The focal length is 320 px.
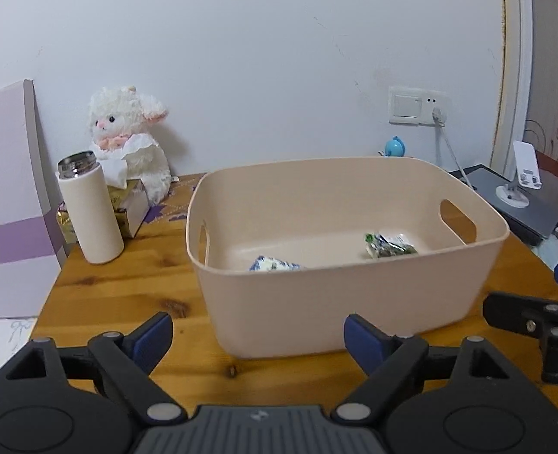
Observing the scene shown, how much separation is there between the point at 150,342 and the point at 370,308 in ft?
0.597

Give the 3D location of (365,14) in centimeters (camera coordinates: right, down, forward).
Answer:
(19.4, -46.4, 57.7)

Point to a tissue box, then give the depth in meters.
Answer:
[129,209], 0.466 meters

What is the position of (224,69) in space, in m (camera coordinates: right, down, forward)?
(-0.105, -0.319, 0.593)

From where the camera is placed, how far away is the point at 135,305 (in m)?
0.349

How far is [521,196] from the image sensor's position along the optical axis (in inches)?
25.69

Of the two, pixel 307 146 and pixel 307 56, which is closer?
pixel 307 56

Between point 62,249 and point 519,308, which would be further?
point 62,249

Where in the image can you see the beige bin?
[345,304]

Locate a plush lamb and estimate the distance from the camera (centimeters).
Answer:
(127, 140), 50.8 centimeters

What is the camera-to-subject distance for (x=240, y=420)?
0.056m

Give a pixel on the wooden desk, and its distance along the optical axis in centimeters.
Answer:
(121, 296), 36.2 centimeters

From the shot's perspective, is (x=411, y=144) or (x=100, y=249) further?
(x=411, y=144)

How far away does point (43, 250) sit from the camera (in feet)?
1.867

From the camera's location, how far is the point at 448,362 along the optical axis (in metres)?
0.087

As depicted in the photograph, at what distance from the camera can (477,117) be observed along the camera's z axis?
0.756 metres

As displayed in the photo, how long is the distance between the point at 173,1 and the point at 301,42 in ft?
0.898

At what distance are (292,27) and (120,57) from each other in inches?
13.94

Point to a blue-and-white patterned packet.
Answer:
(272,264)

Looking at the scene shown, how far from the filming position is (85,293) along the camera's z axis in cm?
36.5

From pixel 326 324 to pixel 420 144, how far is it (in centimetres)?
68.2

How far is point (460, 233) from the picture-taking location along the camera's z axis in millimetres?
465

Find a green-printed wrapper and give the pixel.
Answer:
(389, 246)
